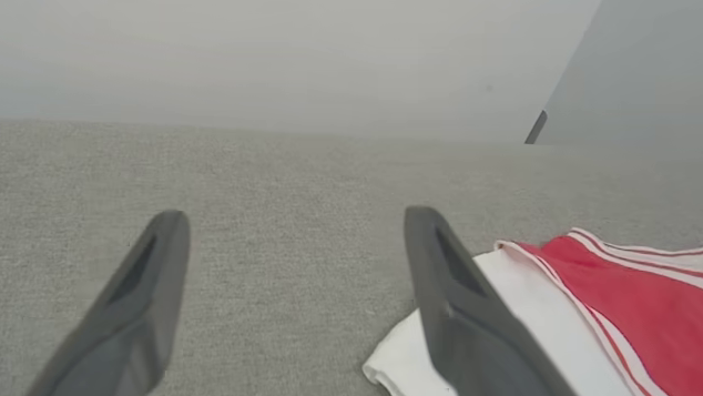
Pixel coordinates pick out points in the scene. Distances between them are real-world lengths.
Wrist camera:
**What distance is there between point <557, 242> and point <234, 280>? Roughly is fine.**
19 centimeters

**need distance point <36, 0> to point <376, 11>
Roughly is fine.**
35 centimeters

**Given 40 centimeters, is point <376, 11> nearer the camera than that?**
no

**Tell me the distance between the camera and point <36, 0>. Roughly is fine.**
48 centimeters

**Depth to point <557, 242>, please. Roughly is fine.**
34 centimeters

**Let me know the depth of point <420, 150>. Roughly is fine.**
41 centimeters

